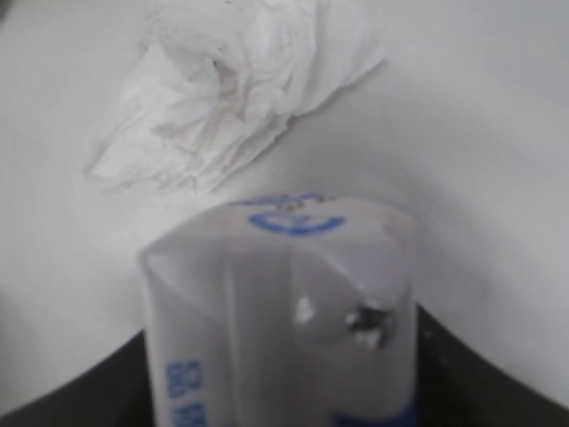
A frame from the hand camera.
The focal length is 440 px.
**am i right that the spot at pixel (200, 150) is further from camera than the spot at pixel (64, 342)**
nope

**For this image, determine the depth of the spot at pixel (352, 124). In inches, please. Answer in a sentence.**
The spot at pixel (352, 124) appears at a camera distance of 6.6 inches.

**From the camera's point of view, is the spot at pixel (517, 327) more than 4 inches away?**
yep

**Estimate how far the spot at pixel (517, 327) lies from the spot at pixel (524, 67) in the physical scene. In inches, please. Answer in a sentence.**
Taking depth into account, the spot at pixel (524, 67) and the spot at pixel (517, 327) are 4.0 inches apart.

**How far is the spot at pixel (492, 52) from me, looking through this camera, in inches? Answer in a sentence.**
The distance between the camera and the spot at pixel (492, 52) comes out to 6.7 inches.

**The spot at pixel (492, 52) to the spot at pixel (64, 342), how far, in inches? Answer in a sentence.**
The 3D distance between the spot at pixel (492, 52) and the spot at pixel (64, 342) comes to 7.7 inches.

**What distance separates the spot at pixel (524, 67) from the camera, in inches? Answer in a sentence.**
The spot at pixel (524, 67) is at a depth of 6.7 inches.

